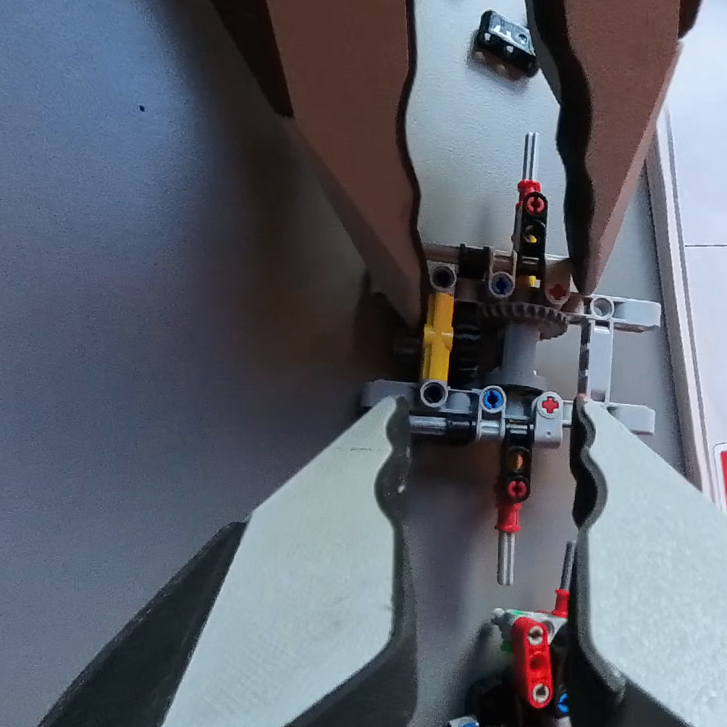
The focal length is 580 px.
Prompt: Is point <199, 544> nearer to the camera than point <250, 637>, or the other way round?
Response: point <250, 637>

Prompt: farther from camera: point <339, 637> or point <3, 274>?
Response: point <3, 274>

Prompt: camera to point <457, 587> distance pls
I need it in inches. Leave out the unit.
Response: 6.6

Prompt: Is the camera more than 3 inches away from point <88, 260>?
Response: Yep.

